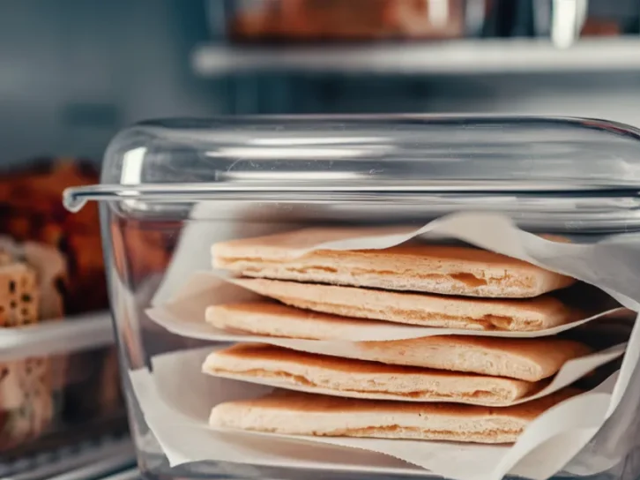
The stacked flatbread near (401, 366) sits 23.6 in from the camera.
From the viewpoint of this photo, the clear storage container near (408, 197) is 22.8 in away.
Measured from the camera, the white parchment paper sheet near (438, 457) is 23.2 in away.
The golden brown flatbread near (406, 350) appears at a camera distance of 23.4 in.
